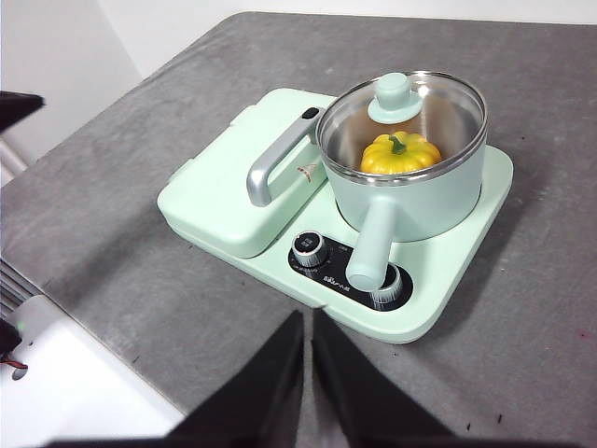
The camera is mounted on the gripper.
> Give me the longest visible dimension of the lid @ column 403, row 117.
approximately 15.3 cm
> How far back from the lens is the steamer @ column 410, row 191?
approximately 36.0 cm
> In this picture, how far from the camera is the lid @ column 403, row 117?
approximately 37.5 cm
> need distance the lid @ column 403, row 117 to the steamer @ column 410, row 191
approximately 6.9 cm
